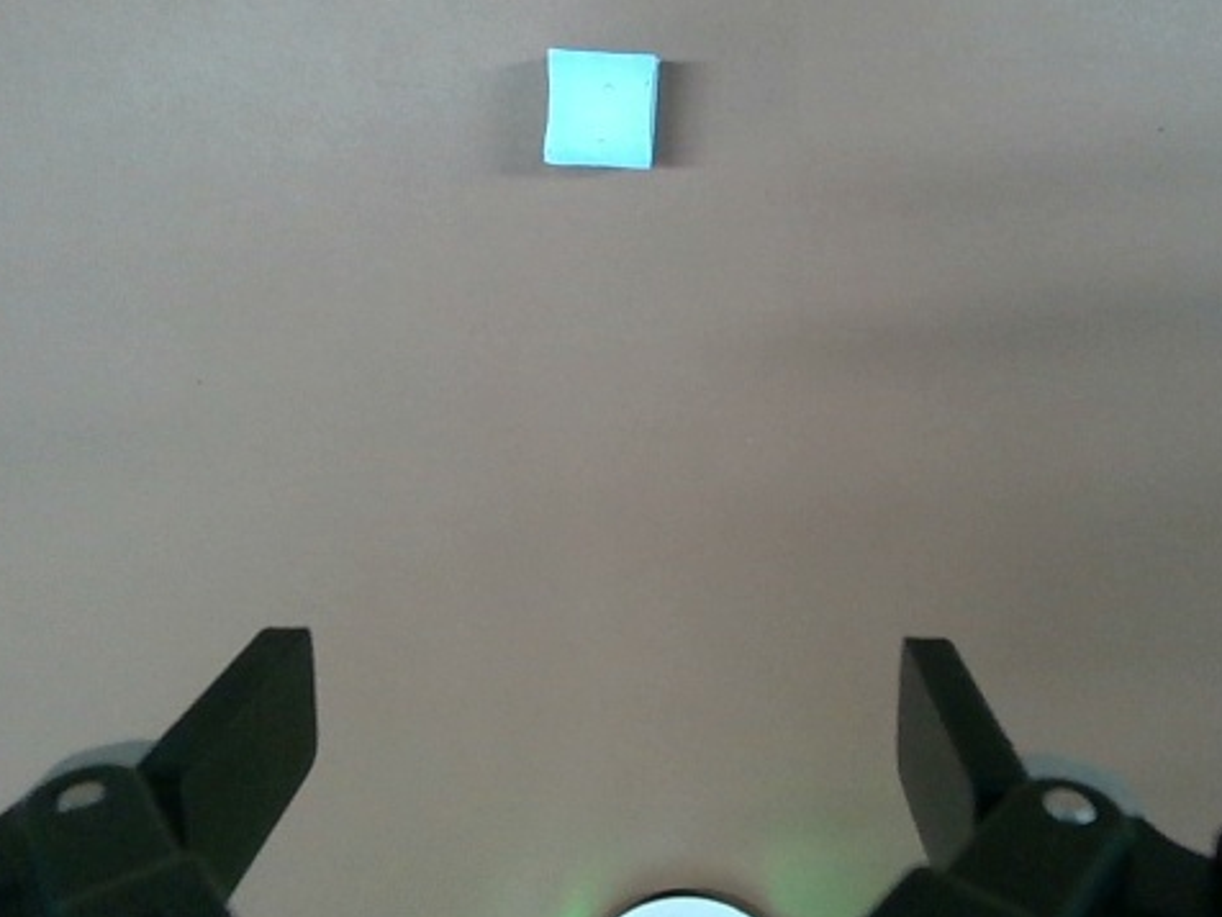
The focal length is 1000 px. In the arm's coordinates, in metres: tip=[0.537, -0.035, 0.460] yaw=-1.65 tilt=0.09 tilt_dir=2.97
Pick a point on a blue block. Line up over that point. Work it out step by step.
Blue block: at (602, 91)
Spot straight below the gripper: (660, 287)
Gap right in the image ≈ -0.029 m
Gap up in the image ≈ 0.117 m
Image right, in the arm's axes = (cos(yaw), sin(yaw)) = (cos(-1.65), sin(-1.65)) = (-0.079, -0.997)
Image up, in the arm's axes = (-sin(yaw), cos(yaw)) = (0.997, -0.079)
Move = gap right × image right + gap up × image up = -0.029 × (-0.079, -0.997) + 0.117 × (0.997, -0.079) = (0.119, 0.020) m
Target = tip + move = (0.537, -0.035) + (0.119, 0.020) = (0.656, -0.015) m
Distance to move = √(0.119² + 0.020²) = 0.121 m
Lined up before moving (within 0.02 m)? 0.121 ≥ 0.02, so no
